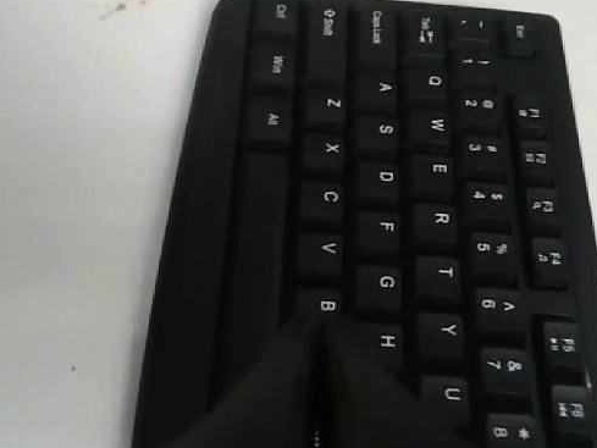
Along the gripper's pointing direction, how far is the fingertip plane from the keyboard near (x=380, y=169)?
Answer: About 101mm.
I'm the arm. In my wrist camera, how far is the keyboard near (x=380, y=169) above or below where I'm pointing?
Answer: 17mm up.
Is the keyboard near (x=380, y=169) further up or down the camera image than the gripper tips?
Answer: Up.
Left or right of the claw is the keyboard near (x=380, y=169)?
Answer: Right.
